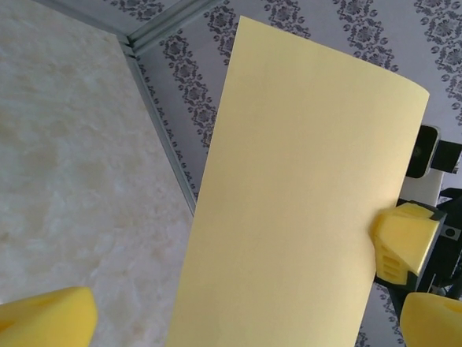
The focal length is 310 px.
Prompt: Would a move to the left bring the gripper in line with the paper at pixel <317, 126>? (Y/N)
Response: N

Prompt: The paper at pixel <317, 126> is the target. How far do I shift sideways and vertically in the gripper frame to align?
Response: right by 2.9 cm, up by 3.9 cm

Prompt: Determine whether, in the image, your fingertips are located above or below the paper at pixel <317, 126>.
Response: below

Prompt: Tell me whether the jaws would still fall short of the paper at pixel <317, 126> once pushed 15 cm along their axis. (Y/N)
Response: N

